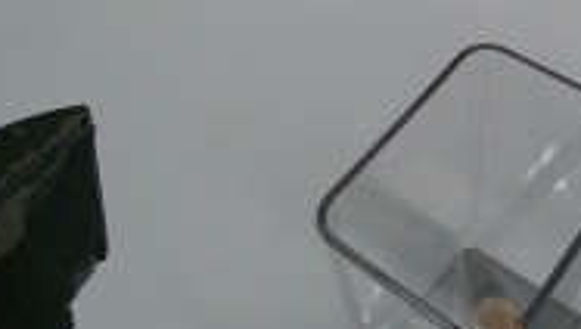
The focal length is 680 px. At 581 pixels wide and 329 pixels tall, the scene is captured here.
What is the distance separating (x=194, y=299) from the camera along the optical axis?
242 millimetres

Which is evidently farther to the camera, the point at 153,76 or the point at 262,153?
the point at 153,76

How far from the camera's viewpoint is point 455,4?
0.971 feet

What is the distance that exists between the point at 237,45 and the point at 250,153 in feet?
0.20

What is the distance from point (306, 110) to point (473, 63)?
5.26 inches

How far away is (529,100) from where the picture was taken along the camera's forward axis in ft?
0.49

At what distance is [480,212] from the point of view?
19.2 cm

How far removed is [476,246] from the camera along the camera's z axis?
21.1 centimetres

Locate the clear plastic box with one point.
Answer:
(439, 193)

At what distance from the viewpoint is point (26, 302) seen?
2.97 inches

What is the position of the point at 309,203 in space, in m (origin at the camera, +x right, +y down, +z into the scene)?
(0.008, 0.014, 0.254)

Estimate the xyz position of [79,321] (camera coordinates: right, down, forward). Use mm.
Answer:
(-71, 53, 246)

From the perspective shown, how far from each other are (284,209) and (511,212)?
9.4 centimetres

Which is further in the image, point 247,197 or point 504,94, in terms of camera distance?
point 247,197

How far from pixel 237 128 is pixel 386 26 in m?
0.08

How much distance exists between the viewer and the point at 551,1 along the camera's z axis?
11.27 inches

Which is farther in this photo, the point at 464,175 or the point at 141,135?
the point at 141,135

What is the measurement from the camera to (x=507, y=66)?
0.15 m
